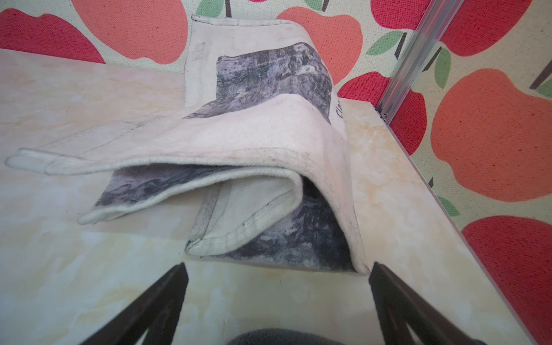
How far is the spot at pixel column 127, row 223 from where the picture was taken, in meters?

approx. 0.175 m

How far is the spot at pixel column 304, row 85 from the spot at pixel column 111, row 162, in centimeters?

approx. 18.4 cm

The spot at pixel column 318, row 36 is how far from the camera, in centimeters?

approx. 36.4 cm

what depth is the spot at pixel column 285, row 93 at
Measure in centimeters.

approx. 18.6 cm

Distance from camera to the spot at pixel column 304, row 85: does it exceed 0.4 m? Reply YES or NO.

NO

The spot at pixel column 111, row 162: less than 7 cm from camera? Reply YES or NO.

NO

